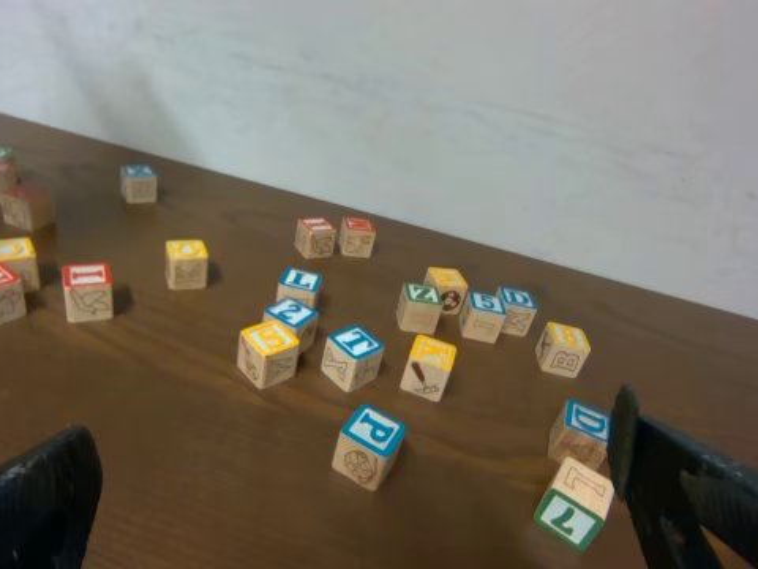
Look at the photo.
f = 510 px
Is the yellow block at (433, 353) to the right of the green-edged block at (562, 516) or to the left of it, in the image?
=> Left
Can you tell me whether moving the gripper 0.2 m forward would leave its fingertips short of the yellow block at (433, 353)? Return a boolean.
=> True
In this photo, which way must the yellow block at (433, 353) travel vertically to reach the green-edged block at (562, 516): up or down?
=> Down
